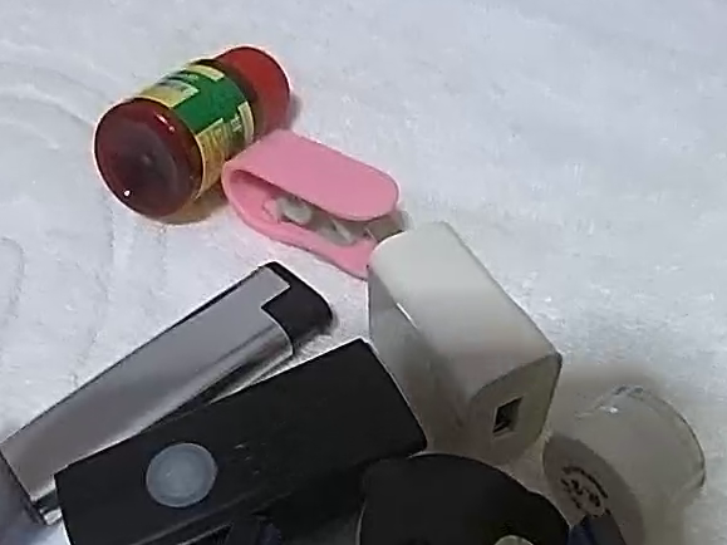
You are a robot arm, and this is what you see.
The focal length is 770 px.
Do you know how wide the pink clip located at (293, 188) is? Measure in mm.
Roughly 25 mm.
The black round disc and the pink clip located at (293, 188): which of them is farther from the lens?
The pink clip sits farther back.
